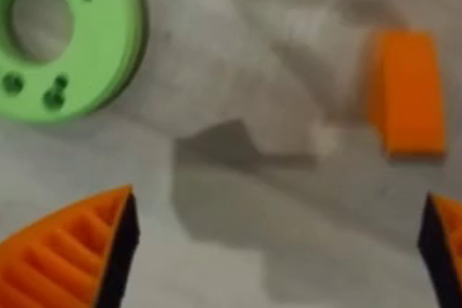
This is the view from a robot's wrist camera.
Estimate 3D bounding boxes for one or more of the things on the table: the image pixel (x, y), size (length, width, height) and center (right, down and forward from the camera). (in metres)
orange block: [406, 92]; [0.038, 0.024, 0.090]; [0.065, -0.028, 0.261] m

